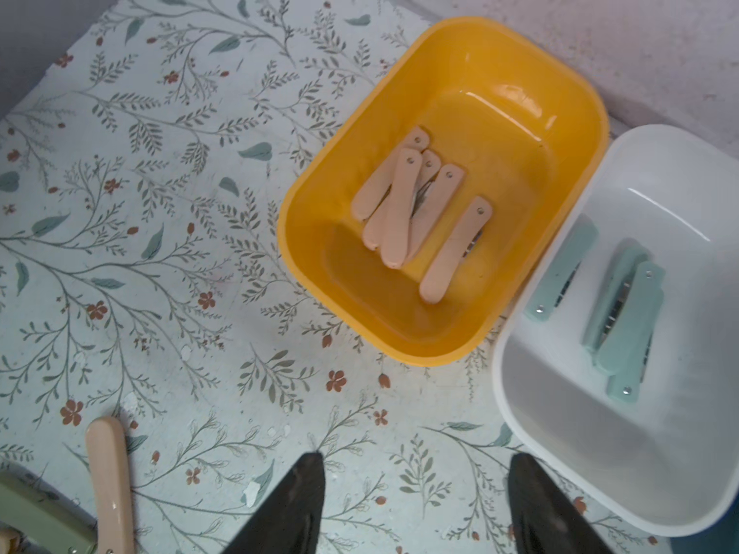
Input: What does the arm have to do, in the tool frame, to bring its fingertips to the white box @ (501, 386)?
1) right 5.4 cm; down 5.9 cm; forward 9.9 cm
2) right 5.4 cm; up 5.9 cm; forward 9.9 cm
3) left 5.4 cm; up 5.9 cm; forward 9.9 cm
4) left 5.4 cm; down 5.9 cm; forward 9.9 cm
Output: 1
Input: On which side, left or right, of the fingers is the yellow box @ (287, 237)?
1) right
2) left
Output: 2
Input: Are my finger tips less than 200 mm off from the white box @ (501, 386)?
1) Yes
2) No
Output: 1
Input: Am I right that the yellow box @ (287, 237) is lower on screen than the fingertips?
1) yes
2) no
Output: 2
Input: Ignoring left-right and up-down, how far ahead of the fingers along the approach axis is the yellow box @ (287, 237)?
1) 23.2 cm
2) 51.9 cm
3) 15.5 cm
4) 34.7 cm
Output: 3
